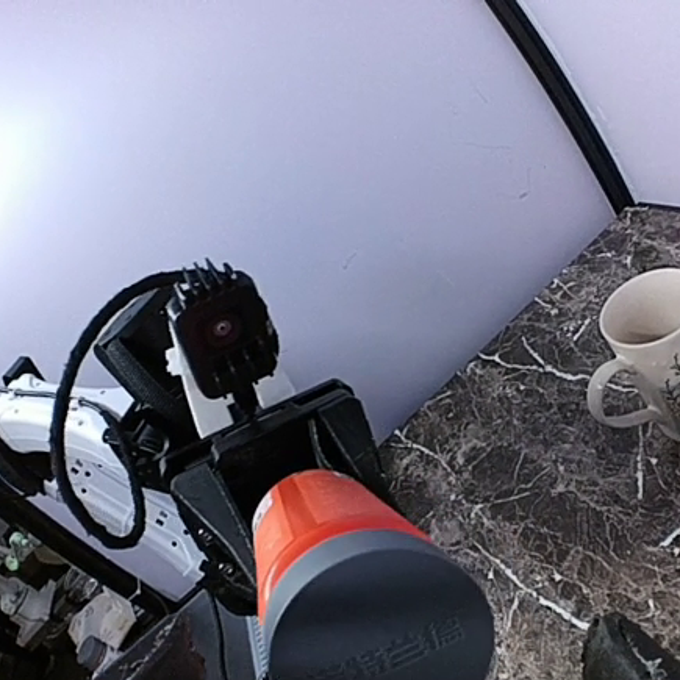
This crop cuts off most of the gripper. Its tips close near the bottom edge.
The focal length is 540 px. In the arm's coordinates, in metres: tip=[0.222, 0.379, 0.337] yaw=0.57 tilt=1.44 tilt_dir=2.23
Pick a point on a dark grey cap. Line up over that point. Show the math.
Dark grey cap: at (377, 626)
Going straight down, the gripper lands at: (442, 676)
Error right in the image ≈ -0.005 m
Error up in the image ≈ 0.008 m
Image right, in the arm's axes = (cos(yaw), sin(yaw)) = (cos(0.57), sin(0.57)) = (0.842, 0.540)
Image up, in the arm's axes = (-sin(yaw), cos(yaw)) = (-0.540, 0.842)
Move = error right · image right + error up · image up = -0.005 · (0.842, 0.540) + 0.008 · (-0.540, 0.842) = (-0.009, 0.004) m
Target = tip + move = (0.222, 0.379) + (-0.009, 0.004) = (0.213, 0.383) m
Distance to move = √((-0.009)² + 0.004²) = 0.010 m
Already lined up (within 0.02 m)? 0.010 < 0.02, so yes
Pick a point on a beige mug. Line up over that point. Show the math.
Beige mug: at (679, 394)
Going straight down, the gripper lands at: (442, 676)
Error right in the image ≈ 0.107 m
Error up in the image ≈ 0.270 m
Image right, in the arm's axes = (cos(yaw), sin(yaw)) = (cos(0.57), sin(0.57)) = (0.842, 0.540)
Image up, in the arm's axes = (-sin(yaw), cos(yaw)) = (-0.540, 0.842)
Move = error right · image right + error up · image up = 0.107 · (0.842, 0.540) + 0.270 · (-0.540, 0.842) = (-0.056, 0.285) m
Target = tip + move = (0.222, 0.379) + (-0.056, 0.285) = (0.166, 0.664) m
Distance to move = √((-0.056)² + 0.285²) = 0.290 m
Already lined up (within 0.02 m)? 0.290 ≥ 0.02, so no
